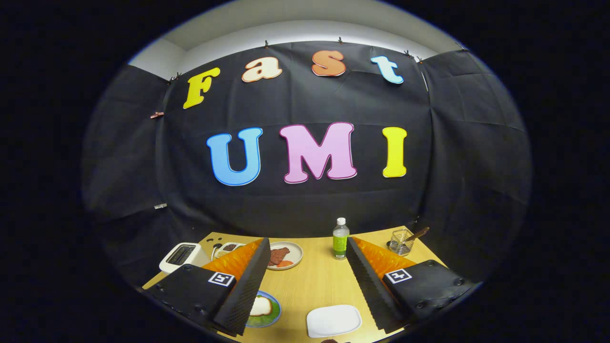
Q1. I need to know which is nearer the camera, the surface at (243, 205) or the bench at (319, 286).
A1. bench at (319, 286)

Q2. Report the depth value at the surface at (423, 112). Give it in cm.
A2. 72.3

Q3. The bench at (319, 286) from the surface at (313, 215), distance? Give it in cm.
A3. 43.0

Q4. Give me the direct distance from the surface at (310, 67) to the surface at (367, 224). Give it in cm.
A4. 107.8

